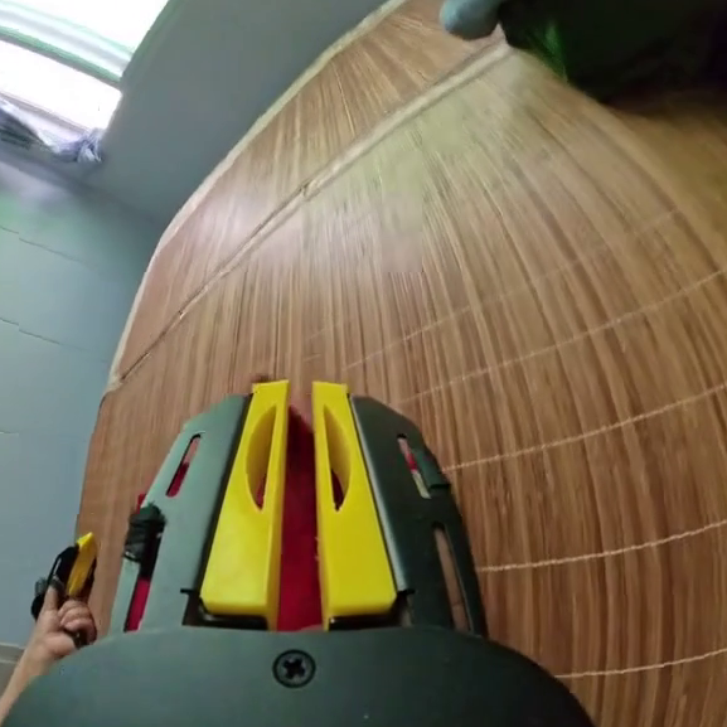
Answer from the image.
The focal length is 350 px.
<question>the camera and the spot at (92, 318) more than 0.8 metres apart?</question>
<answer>yes</answer>
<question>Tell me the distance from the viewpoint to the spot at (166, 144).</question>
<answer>1.90 metres</answer>
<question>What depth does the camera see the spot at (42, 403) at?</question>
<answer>1.32 metres</answer>
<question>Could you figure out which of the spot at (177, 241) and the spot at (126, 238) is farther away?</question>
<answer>the spot at (126, 238)</answer>
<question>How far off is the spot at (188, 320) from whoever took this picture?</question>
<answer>0.79 metres</answer>
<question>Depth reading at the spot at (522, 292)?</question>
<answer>0.28 metres</answer>
